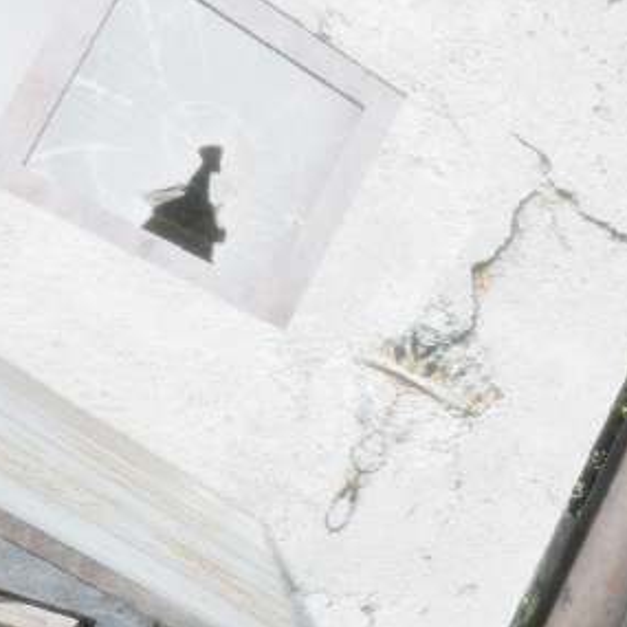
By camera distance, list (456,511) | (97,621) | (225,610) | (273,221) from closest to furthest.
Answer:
(225,610), (97,621), (456,511), (273,221)

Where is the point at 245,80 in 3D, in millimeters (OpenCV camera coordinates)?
(-827, -3239, 10777)

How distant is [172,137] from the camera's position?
17.2 m

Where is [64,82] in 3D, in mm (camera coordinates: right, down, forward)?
(-1012, -970, 3458)

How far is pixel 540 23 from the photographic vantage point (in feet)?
12.3

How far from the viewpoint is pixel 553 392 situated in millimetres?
3747

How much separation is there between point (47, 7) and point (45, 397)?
11.2 meters

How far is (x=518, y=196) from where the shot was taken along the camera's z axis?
3718 millimetres

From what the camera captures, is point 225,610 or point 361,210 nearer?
point 225,610

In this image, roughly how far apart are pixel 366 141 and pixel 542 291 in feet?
3.99

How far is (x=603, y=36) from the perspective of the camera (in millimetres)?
3792

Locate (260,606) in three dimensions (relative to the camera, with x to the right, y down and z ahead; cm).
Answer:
(-16, 94, 226)

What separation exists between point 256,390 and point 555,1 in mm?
2583

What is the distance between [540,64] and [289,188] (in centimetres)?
1226

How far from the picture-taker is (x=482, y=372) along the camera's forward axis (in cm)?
369

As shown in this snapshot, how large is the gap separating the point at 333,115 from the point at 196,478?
298 inches

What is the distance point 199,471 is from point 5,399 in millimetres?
1005

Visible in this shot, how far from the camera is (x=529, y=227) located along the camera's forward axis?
3.73 m

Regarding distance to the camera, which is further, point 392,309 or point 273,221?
point 273,221

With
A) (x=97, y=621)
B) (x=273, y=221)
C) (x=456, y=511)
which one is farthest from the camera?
(x=273, y=221)

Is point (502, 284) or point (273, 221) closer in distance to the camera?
point (502, 284)

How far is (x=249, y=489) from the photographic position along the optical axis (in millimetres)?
3515

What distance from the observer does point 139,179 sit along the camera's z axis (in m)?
21.3
